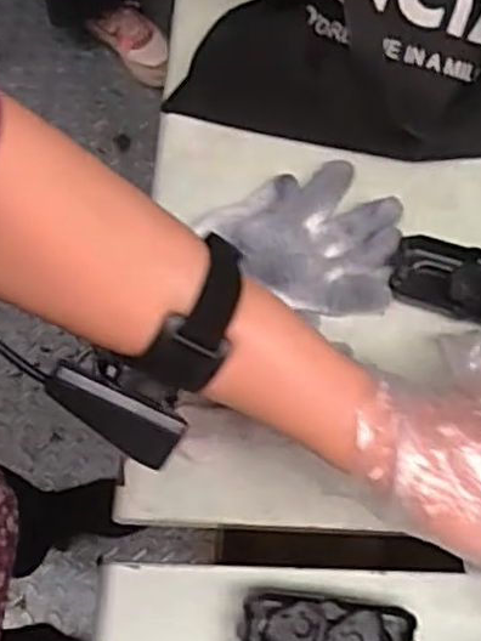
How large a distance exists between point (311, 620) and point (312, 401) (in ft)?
0.653

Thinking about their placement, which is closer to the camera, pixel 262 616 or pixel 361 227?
pixel 262 616

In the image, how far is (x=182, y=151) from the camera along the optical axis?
0.682 meters

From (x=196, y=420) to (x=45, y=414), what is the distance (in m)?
0.928

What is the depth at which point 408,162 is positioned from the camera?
638 mm

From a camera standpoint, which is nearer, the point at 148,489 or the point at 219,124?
the point at 148,489

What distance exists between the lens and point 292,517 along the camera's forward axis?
1.774ft

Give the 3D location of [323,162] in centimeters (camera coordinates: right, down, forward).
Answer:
(6.8, -12.8, 64.3)

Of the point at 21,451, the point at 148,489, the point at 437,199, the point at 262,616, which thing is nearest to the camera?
the point at 262,616

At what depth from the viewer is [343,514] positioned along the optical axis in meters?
0.533

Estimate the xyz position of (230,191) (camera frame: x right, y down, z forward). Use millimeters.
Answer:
(-8, -108, 672)

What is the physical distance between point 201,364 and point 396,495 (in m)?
0.122

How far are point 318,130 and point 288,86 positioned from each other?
0.047 metres

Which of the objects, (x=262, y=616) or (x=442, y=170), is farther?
(x=442, y=170)

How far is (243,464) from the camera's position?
564 mm

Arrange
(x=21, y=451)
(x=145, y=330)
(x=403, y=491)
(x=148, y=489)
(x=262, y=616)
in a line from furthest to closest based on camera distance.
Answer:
(x=21, y=451), (x=148, y=489), (x=262, y=616), (x=403, y=491), (x=145, y=330)

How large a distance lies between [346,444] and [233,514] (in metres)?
0.188

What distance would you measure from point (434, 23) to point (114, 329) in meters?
0.348

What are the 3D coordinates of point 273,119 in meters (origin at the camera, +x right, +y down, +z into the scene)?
(0.028, -0.162, 0.647)

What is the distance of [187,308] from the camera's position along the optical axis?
0.356m

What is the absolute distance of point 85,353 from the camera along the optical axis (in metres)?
1.487

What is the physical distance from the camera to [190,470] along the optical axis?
56.6 cm

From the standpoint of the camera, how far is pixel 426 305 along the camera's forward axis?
58.4 cm
